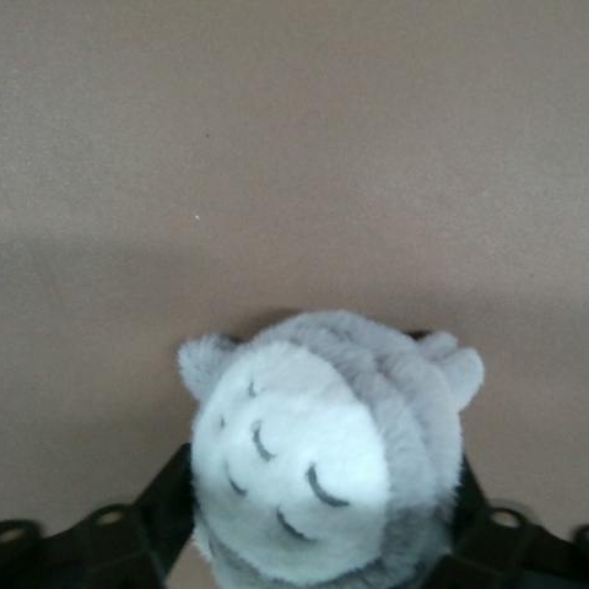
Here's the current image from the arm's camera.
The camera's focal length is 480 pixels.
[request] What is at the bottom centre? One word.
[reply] Plush
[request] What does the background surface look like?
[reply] It is a plain, smooth brownish-tan surface.
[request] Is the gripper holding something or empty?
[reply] Holding something
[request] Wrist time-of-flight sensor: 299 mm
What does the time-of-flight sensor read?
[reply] The time-of-flight sensor reads 299 mm.
[request] how far to the grey plush toy at [323, 465] from gripper tips in each direction
(Unit: centimetres) A rough figure will do. Just the number. Count right and up and forward as positive.
[reply] [0, 3, -5]
